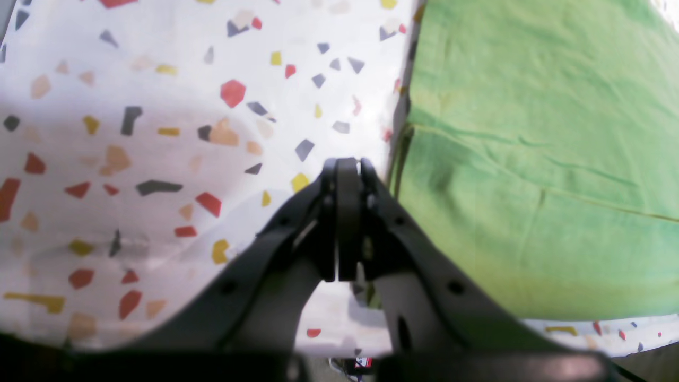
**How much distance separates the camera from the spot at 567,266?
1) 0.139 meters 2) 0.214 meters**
2) 0.214 meters

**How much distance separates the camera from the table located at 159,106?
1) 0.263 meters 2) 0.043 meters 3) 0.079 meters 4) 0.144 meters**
4) 0.144 meters

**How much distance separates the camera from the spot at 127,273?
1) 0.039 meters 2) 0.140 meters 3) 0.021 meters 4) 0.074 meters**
2) 0.140 meters

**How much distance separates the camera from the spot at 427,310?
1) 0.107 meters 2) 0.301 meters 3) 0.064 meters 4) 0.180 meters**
3) 0.064 meters

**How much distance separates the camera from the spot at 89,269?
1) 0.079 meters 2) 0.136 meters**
2) 0.136 meters

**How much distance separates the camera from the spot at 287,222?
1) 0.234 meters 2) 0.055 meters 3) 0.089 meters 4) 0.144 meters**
3) 0.089 meters

